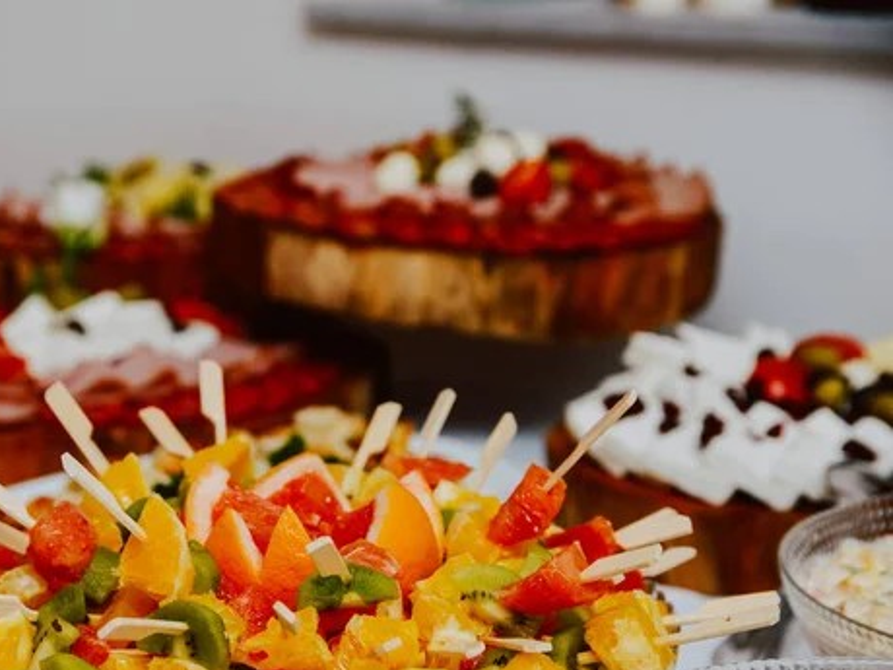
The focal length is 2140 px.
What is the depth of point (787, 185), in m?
1.990
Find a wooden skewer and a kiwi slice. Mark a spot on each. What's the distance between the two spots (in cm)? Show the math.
Wooden skewer: pixel (725, 626), depth ≈ 92.1 cm
Kiwi slice: pixel (195, 637), depth ≈ 90.9 cm
Gap in the image plane ≈ 22.8 cm
Depth gap = 92.1 - 90.9 = 1.2 cm
Total distance = sqrt(gap in the image plane^2 + depth gap^2) = sqrt(22.8^2 + 1.2^2) = 22.8 cm
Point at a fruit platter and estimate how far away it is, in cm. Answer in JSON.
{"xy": [292, 603], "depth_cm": 94.5}
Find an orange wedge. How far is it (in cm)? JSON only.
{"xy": [406, 533], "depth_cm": 97.5}
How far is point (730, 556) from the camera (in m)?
1.288
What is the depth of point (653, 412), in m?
1.377
